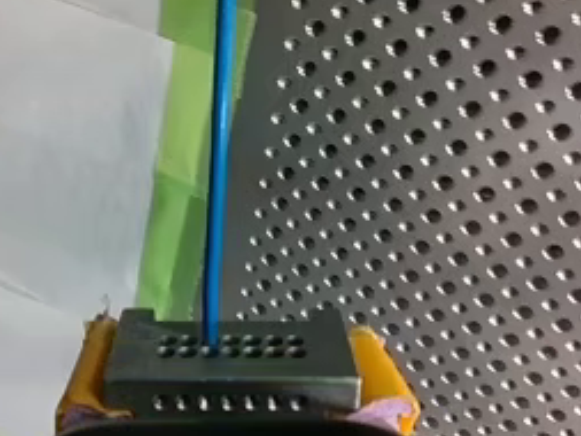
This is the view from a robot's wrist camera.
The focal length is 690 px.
- please estimate depth for the spot at column 533, row 421
I need it in m. No need to be exact. Leave out the unit.
= 0.41
- Tell me whether the spot at column 455, row 393 is closer to the camera than the spot at column 320, row 120. True or false?
= false
- How far does the spot at column 549, row 72 sit from the spot at column 10, row 47, in m? No need to be exact. Leave out the unit.
= 0.30
- Next: the spot at column 549, row 72 or the spot at column 444, row 379, which is closer to the camera?
= spot at column 549, row 72
- Please estimate how far the spot at column 444, row 379 lies from the spot at column 304, row 173. I need it in m. No need to be exact. Leave out the unit.
= 0.15
- Give me the depth of the spot at column 10, row 47. I need it in m. No need to be exact. Leave out the unit.
= 0.41
- Need depth of the spot at column 304, row 173 from the camera. I need it in m. No need to be exact. Leave out the unit.
= 0.38
